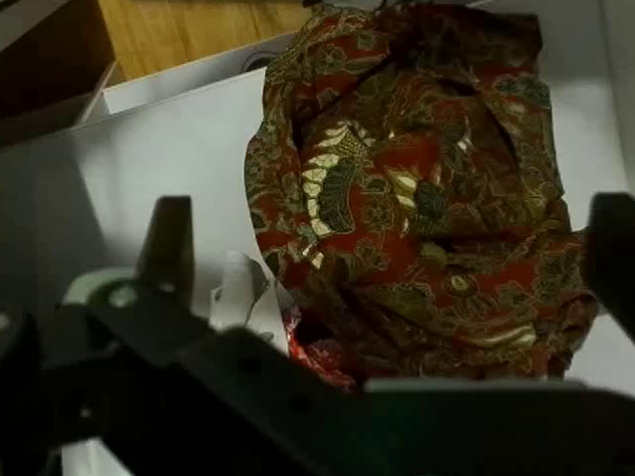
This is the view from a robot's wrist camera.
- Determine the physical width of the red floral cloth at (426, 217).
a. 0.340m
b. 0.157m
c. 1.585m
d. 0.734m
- a.
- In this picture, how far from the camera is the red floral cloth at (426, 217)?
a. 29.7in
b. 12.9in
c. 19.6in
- a.
